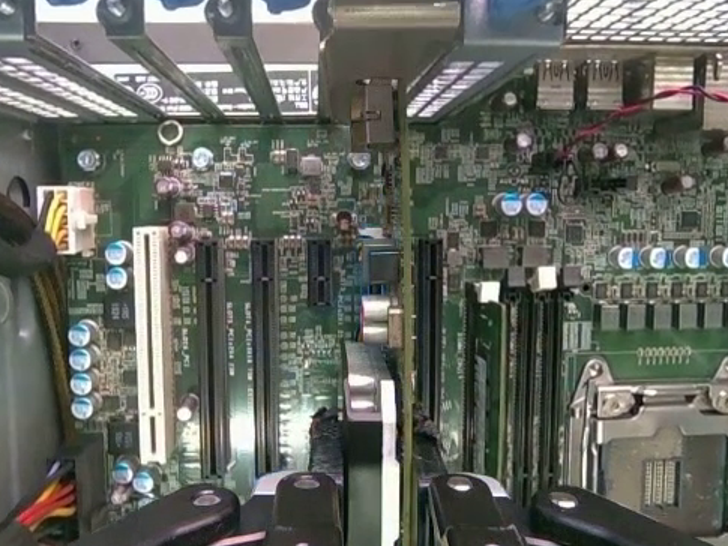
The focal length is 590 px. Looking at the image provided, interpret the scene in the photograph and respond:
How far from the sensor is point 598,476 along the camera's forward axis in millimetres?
239

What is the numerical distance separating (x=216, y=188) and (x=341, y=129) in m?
0.051

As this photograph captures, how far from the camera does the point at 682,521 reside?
0.244 meters

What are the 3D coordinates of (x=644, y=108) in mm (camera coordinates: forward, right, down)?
(202, 95, -56)

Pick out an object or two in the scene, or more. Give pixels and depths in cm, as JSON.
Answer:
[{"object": "graphics card", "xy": [374, 486], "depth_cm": 13.4}, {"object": "motherboard", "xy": [584, 336], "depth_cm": 23.4}]

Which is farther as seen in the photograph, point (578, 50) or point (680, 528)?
point (680, 528)

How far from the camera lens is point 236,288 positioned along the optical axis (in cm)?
22.1

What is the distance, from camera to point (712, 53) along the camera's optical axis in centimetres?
19.5

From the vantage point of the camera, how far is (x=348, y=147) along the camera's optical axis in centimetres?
22.0

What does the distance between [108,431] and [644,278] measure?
21.3cm

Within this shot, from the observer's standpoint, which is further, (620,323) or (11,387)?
(620,323)

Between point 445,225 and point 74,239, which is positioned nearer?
point 74,239

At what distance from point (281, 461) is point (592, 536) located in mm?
156

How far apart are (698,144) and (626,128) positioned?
30 mm

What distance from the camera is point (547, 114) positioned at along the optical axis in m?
0.223

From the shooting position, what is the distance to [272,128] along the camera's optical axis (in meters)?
0.217

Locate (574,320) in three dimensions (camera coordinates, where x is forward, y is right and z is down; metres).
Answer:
(0.233, 0.082, 0.018)

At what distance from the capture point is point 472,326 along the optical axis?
224 millimetres
